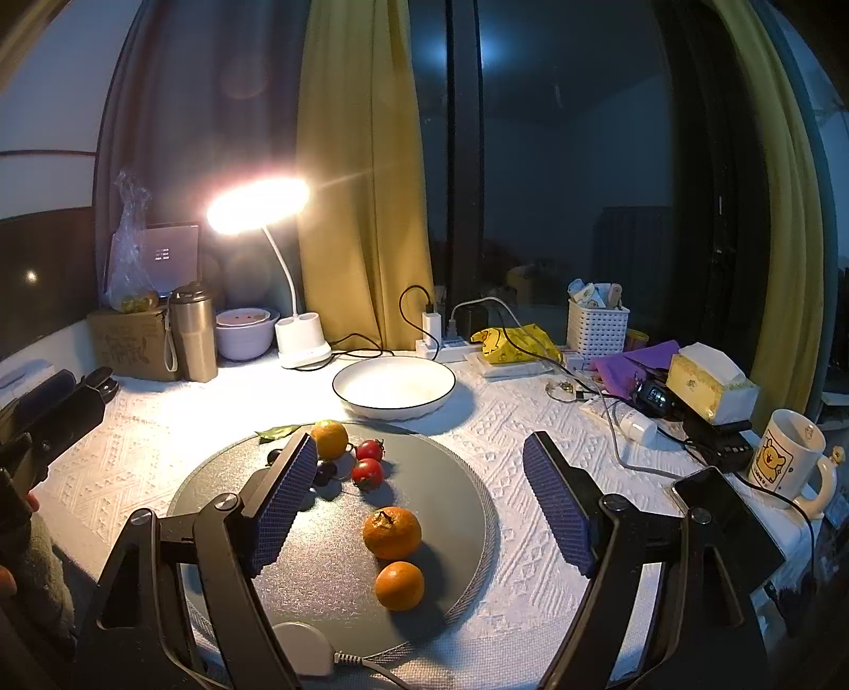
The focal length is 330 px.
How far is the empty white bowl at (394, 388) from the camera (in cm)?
47.5
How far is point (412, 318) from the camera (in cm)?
63.6
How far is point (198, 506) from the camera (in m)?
0.24
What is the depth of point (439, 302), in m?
0.68
